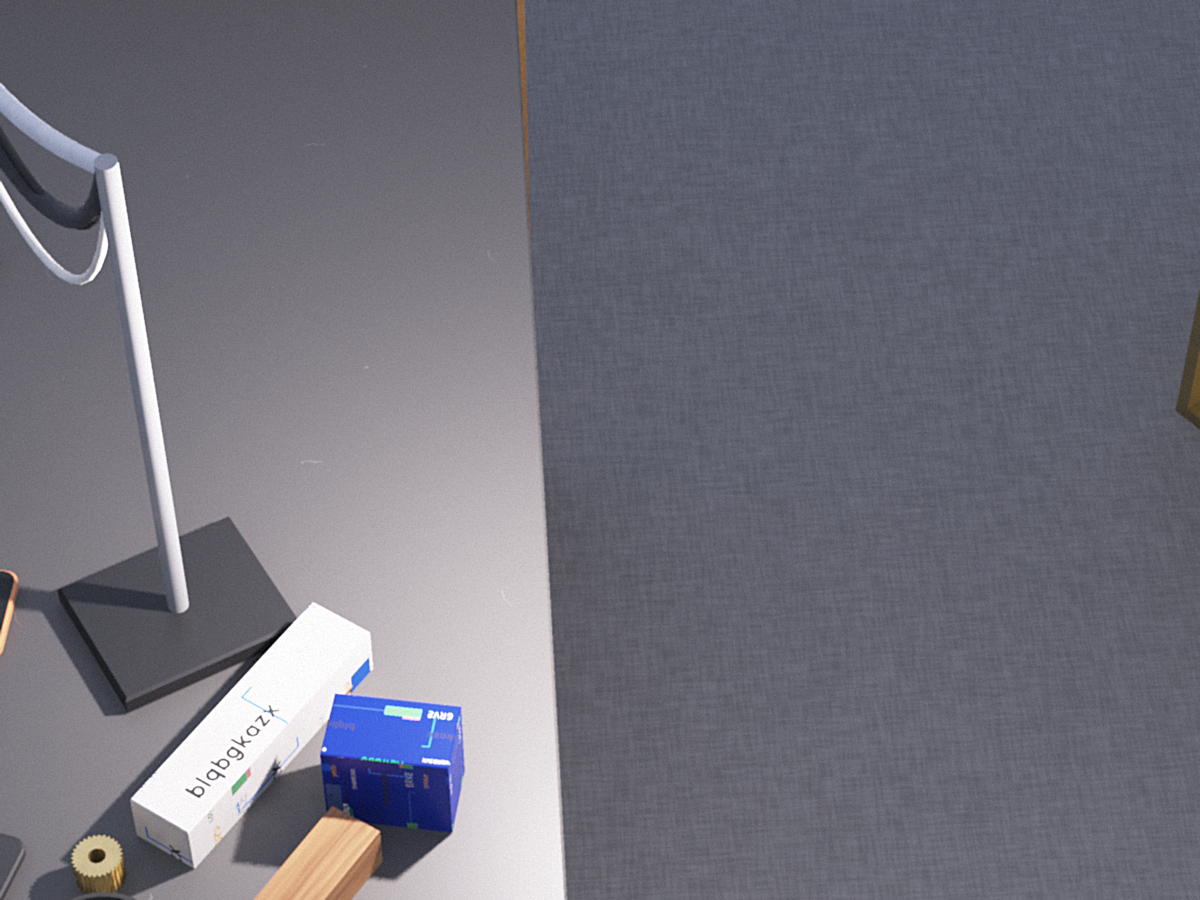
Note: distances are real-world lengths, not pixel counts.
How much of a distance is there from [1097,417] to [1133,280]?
21.1 cm

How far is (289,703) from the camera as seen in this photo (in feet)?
6.42

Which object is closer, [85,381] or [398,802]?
[398,802]

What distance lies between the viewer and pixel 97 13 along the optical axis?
2.46 m

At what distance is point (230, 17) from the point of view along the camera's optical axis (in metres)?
2.46

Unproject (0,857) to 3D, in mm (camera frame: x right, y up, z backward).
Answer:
(-371, -252, -1918)

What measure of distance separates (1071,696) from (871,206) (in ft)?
2.30

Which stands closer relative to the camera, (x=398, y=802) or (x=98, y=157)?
(x=98, y=157)

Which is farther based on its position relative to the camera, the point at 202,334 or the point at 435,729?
the point at 202,334

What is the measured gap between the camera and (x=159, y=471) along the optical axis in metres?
1.94

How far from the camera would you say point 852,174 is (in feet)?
11.44

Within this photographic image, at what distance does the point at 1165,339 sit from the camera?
331.6 centimetres

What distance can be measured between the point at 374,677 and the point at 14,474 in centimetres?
31.2

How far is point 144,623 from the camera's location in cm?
203.3

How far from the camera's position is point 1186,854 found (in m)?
2.88

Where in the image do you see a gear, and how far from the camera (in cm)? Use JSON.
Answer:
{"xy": [98, 865], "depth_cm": 189.7}

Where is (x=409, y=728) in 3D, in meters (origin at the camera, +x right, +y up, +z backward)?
(-0.117, -0.171, -1.908)

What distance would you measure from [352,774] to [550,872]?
13.7 cm
